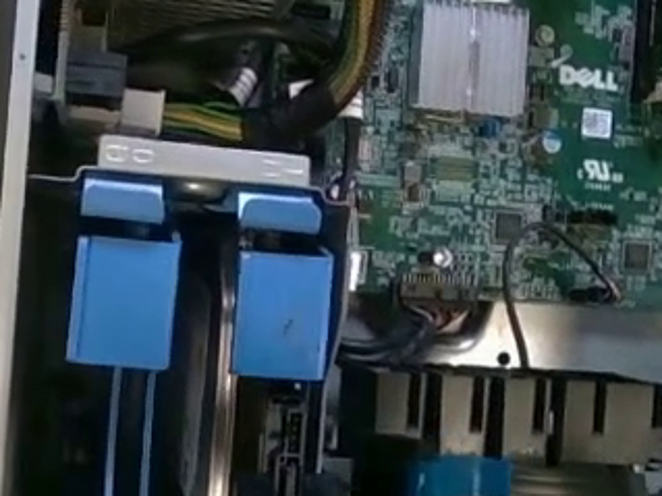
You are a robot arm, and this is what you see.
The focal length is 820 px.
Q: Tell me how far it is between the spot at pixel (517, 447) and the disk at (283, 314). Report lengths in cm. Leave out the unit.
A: 11.8
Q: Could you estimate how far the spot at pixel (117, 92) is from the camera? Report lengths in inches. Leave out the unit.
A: 7.1
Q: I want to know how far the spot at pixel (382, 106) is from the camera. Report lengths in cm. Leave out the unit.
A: 32.5
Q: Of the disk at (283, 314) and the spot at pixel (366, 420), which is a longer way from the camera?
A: spot at pixel (366, 420)
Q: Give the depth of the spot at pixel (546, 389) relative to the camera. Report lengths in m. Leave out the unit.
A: 0.263
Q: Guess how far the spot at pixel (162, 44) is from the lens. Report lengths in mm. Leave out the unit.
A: 225
